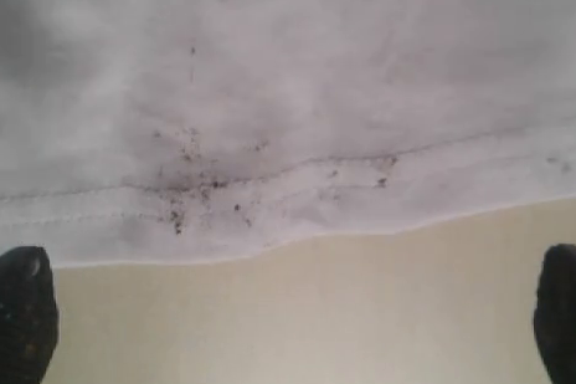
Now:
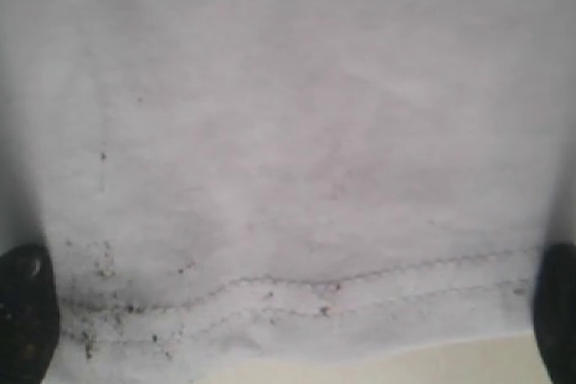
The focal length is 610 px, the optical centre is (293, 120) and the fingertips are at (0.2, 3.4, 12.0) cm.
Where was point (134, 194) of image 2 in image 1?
[218, 84]
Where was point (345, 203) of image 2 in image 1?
[398, 86]
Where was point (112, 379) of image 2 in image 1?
[200, 248]
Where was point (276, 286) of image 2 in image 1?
[339, 164]
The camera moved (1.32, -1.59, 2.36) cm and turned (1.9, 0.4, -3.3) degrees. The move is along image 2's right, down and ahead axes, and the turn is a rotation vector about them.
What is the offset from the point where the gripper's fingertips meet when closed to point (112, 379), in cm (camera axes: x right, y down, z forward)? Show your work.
In image 1: (200, 248)
Lens distortion: small
Corrected for the turn = (200, 248) rotated by (-1.9, -0.4, 3.3) degrees = (187, 264)
Parallax in y = 264 − 379 = -115 px
Pixels from centre = 264 − 120 = 144 px
Depth = (focal length × move down − pixels from centre × move ahead) ÷ parallax = (610 × (-1.59) − 144 × 2.36) ÷ (-115) = (-969.9 − 339.84) ÷ (-115) = -1309.74 ÷ (-115) = 11.4 cm
Right of the camera = (x − centre x) × depth ÷ focal length = (112 − 293) × 11.4 ÷ 610 = -3.4 cm
Down from the camera = (y − centre y) × depth ÷ focal length = (379 − 120) × 11.4 ÷ 610 = 4.8 cm
From the fingertips = (right, down, depth) − fingertips = (-3.4, 4.8, 11.4) − (0.2, 3.4, 12.0) = (-3.6, 1.4, -0.6) cm
Between the fingers? maybe
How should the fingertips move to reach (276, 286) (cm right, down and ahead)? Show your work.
In image 1: (339, 164)
Lens distortion: small
Corrected for the turn = (339, 164) rotated by (-1.9, -0.4, 3.3) degrees = (332, 187)
Parallax in y = 187 − 286 = -99 px
Pixels from centre = 187 − 120 = 67 px
Depth = (focal length × move down − pixels from centre × move ahead) ÷ parallax = (610 × (-1.59) − 67 × 2.36) ÷ (-99) = (-969.9 − 158.12) ÷ (-99) = -1128.02 ÷ (-99) = 11.4 cm
Right of the camera = (x − centre x) × depth ÷ focal length = (276 − 293) × 11.4 ÷ 610 = -0.3 cm
Down from the camera = (y − centre y) × depth ÷ focal length = (286 − 120) × 11.4 ÷ 610 = 3.1 cm
From the fingertips = (right, down, depth) − fingertips = (-0.3, 3.1, 11.4) − (0.2, 3.4, 12.0) = (-0.5, -0.3, -0.6) cm
Between the fingers? yes
